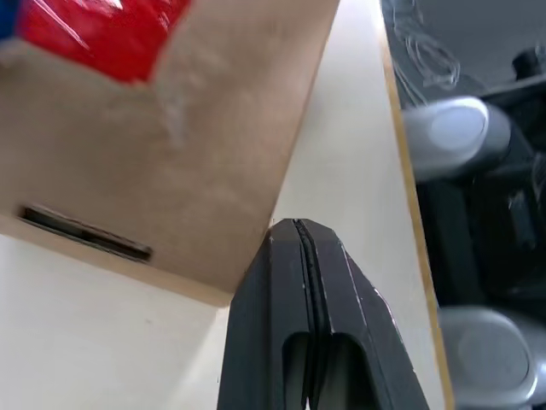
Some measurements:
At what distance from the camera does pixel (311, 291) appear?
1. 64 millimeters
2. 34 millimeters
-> 1
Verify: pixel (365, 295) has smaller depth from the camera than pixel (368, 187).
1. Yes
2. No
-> 1
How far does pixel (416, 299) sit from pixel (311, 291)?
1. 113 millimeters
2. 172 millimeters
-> 1
